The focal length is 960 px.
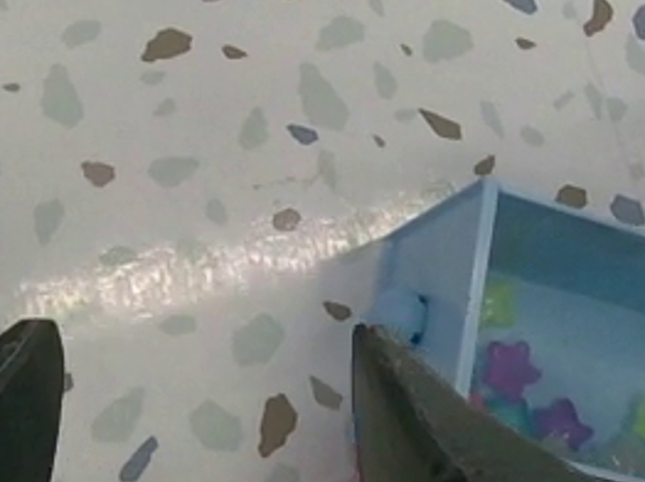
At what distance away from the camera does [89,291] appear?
12.05 inches

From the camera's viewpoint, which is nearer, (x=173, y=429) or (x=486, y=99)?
(x=173, y=429)

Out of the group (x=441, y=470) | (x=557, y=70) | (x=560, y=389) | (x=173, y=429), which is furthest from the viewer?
(x=557, y=70)

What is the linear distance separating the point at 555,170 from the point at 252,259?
0.124m

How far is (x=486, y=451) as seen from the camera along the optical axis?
0.311 ft

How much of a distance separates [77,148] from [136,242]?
0.037 m

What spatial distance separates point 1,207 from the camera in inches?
11.88

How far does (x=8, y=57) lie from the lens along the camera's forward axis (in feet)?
1.020

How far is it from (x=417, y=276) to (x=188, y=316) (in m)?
0.075

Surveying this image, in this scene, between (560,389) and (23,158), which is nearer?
(23,158)

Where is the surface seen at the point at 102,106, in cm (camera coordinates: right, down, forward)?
(-7.4, -4.5, 31.8)

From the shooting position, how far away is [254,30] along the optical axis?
34.0 cm

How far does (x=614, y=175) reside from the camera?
376mm

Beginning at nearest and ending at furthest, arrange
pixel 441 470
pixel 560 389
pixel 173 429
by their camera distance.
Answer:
pixel 441 470, pixel 173 429, pixel 560 389

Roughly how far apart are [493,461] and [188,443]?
0.744ft

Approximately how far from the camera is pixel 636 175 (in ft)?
1.244

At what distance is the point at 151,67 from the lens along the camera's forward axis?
12.82 inches

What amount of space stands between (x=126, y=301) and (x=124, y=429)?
4.0 cm

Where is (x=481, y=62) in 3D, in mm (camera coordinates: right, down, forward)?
(60, -68, 367)

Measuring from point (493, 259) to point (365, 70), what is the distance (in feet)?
0.271

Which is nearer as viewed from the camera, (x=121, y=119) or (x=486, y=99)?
(x=121, y=119)

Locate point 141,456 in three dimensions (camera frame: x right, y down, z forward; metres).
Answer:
(-0.057, 0.067, 0.302)

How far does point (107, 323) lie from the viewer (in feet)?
1.004
